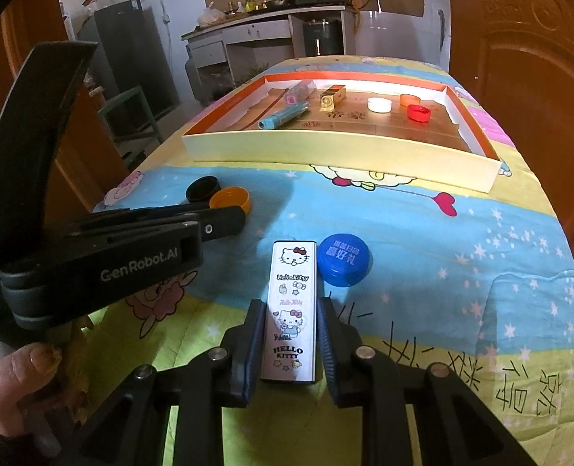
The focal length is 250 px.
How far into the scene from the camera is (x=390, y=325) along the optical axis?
11.3 cm

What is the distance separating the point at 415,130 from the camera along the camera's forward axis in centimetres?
22.6

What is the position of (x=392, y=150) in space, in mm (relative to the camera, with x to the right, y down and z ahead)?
(81, -64, 172)

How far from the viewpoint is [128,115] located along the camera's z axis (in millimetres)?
1924

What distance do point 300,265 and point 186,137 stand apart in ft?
0.605

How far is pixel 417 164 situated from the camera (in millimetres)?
171

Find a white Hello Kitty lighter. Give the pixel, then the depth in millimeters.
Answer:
(293, 308), 117 millimeters

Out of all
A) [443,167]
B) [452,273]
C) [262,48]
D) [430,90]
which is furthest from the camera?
[262,48]

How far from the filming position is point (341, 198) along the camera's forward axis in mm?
177

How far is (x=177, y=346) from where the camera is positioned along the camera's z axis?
123 millimetres

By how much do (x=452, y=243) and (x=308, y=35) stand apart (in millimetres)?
1714

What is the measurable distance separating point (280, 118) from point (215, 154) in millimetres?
82

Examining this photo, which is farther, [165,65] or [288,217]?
[165,65]

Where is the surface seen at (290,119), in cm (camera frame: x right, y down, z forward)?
(0.4, -13.5, 27.2)

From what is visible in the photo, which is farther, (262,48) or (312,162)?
(262,48)

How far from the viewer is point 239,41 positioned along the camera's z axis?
1289 mm

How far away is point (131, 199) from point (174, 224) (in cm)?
18.6

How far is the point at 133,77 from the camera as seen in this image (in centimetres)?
179.0

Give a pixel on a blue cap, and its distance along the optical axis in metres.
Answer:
(345, 260), 0.128 metres
